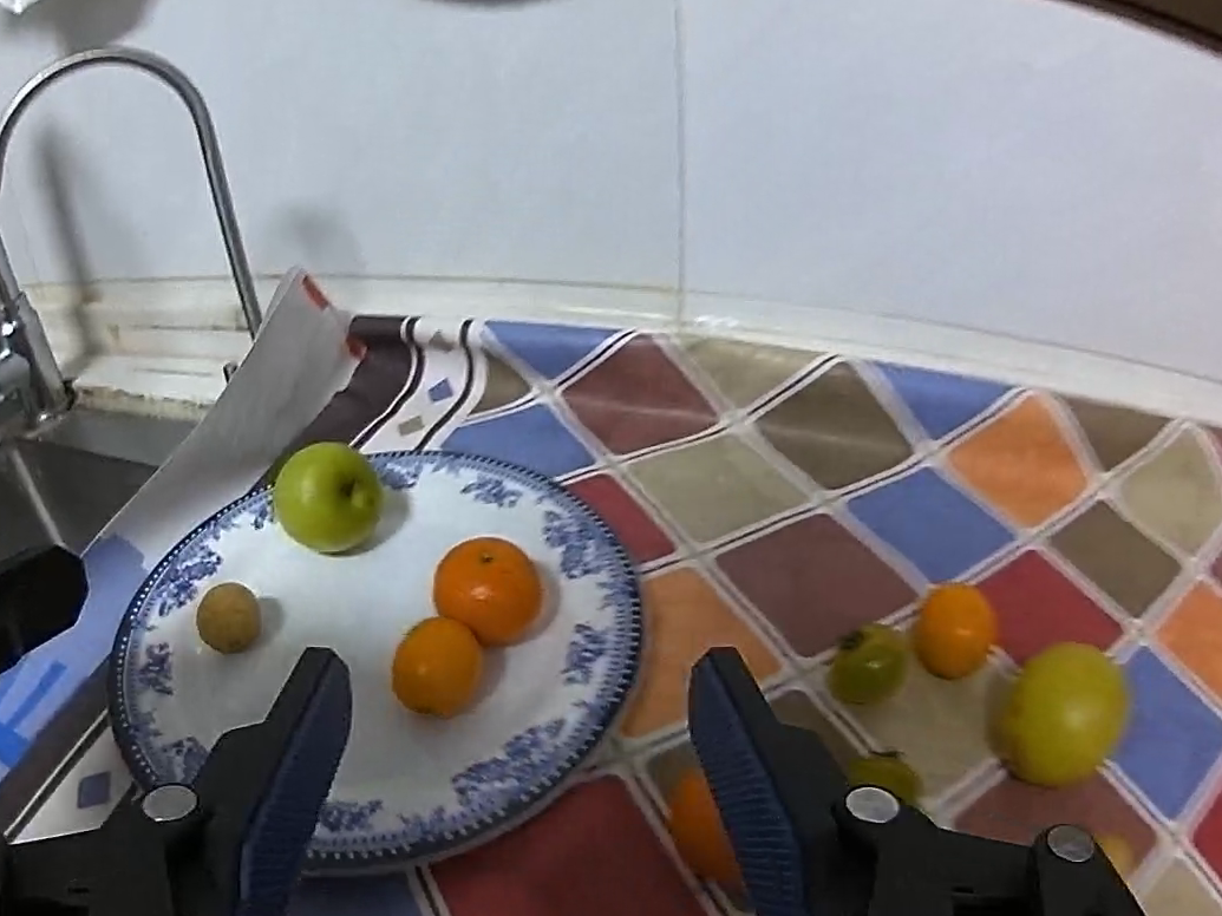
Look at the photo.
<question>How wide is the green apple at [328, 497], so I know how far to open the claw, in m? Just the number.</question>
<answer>0.049</answer>
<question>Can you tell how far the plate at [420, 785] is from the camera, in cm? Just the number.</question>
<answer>22.1</answer>
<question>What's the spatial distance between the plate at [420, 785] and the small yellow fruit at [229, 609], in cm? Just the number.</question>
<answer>10.9</answer>
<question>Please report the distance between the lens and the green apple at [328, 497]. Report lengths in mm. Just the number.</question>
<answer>305</answer>
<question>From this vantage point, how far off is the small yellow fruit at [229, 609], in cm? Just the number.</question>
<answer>27.2</answer>
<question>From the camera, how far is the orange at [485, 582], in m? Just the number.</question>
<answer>0.262</answer>
